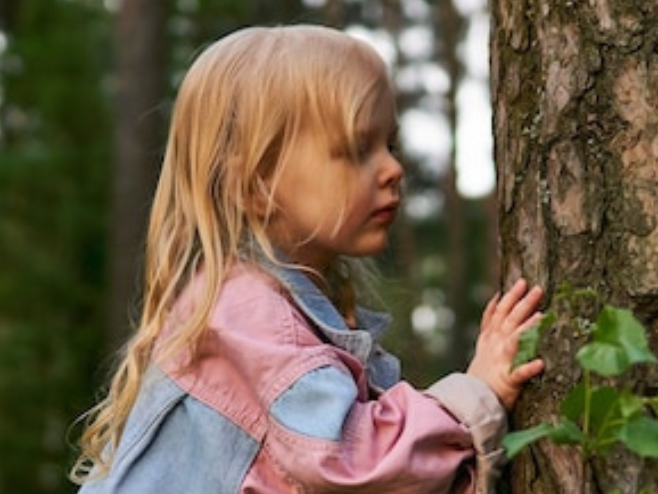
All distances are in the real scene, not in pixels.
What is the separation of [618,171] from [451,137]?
59.4 feet

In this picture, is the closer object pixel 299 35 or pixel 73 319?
pixel 299 35

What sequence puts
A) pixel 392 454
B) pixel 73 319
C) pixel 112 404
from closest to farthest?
pixel 392 454 → pixel 112 404 → pixel 73 319

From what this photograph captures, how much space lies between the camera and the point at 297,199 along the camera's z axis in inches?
106

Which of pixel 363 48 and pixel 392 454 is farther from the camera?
pixel 363 48

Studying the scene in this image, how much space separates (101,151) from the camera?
803 inches

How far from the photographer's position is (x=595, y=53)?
2.41 m

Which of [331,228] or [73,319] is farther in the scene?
[73,319]

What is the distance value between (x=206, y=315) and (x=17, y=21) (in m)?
22.8

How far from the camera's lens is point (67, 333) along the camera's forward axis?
2038cm

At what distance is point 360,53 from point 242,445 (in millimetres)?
735

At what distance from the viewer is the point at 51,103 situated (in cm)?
2027

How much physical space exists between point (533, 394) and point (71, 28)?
18900 mm

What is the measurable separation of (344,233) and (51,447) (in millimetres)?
21026

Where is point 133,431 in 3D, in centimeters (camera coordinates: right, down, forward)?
(-33, 31, 261)

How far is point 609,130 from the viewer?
2.38 meters

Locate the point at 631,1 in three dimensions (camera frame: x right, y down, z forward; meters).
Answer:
(0.48, -0.39, 2.39)

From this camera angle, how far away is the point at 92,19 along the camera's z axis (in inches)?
838

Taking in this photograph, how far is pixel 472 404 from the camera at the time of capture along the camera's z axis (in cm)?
241

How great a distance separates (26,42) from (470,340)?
7.35 metres

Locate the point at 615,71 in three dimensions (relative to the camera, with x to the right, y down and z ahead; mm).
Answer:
(452, -276, 2390)

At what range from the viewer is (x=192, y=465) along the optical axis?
254 cm

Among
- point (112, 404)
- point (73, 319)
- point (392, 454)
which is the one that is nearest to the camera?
point (392, 454)
